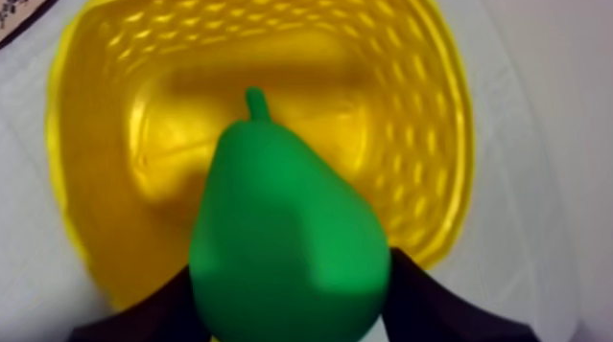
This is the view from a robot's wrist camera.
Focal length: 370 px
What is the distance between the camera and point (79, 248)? About 13.9 cm.
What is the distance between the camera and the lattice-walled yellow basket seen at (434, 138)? About 22.8 cm.
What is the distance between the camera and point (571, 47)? About 31.1 cm.
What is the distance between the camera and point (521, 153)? About 35.6 cm.
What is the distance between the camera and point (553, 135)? About 36.2 cm.
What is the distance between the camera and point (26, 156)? About 21.0 cm.
